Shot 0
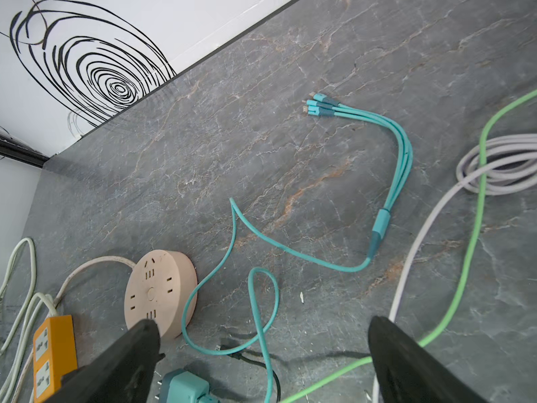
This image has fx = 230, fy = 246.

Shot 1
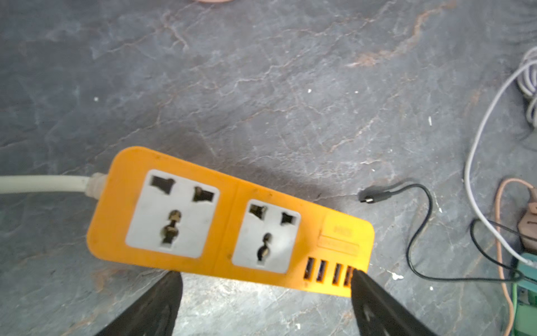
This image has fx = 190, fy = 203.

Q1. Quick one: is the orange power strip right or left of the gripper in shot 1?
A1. left

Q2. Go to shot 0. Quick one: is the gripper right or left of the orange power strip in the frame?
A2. right

